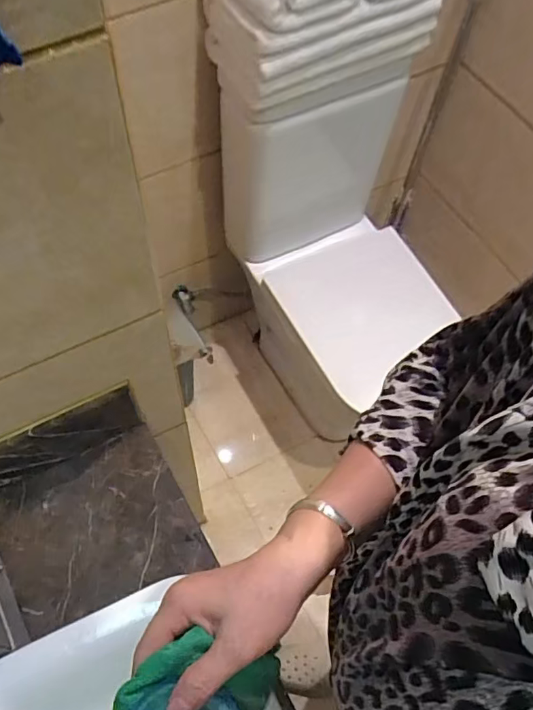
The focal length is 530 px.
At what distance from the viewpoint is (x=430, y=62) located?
4.851ft

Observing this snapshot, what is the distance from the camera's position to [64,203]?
0.50 meters

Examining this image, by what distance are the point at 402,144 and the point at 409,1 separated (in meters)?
0.59

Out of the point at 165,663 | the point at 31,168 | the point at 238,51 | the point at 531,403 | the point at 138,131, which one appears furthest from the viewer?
the point at 138,131

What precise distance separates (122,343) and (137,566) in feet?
1.02

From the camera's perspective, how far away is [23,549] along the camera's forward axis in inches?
27.56

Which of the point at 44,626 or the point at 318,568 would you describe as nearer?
the point at 318,568

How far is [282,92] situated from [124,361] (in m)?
0.61

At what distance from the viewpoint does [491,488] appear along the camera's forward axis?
24.0cm

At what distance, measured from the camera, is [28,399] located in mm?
662

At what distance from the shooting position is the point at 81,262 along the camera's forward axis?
0.56m

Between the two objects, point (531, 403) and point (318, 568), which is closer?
point (531, 403)

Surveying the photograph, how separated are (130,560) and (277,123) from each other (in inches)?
32.44

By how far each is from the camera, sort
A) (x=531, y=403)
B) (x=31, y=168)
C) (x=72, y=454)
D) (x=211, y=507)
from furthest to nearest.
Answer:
1. (x=211, y=507)
2. (x=72, y=454)
3. (x=31, y=168)
4. (x=531, y=403)

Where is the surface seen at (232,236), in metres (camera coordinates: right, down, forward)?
(-0.093, -0.264, 1.411)

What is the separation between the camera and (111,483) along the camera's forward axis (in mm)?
756

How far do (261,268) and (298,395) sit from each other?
42.6 centimetres

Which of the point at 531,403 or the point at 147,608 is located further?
the point at 147,608

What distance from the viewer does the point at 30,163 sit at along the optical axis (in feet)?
1.51

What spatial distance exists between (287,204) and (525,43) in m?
0.61

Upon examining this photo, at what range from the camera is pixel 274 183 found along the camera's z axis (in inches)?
53.38

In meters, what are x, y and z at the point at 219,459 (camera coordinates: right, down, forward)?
(-0.144, 0.323, 1.504)

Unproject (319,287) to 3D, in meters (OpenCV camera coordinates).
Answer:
(0.119, -0.137, 1.375)
